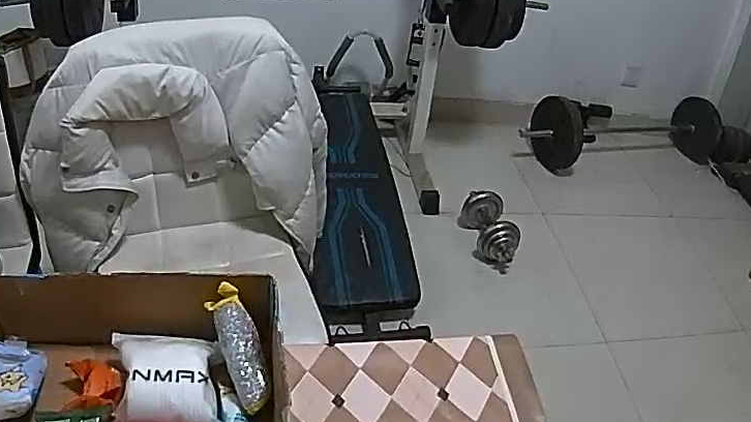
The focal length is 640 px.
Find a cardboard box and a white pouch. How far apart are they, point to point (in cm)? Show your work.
Cardboard box: at (68, 314), depth: about 65.2 cm
White pouch: at (166, 380), depth: about 59.6 cm
Offset across the image: about 13.5 cm
Depth offset = 65.2 - 59.6 = 5.6 cm
Straight-line distance = sqrt(offset across the image^2 + depth offset^2) = sqrt(13.5^2 + 5.6^2) = 14.6 cm
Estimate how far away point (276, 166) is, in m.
1.18
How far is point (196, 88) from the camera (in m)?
1.10
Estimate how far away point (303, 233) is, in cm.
128.2
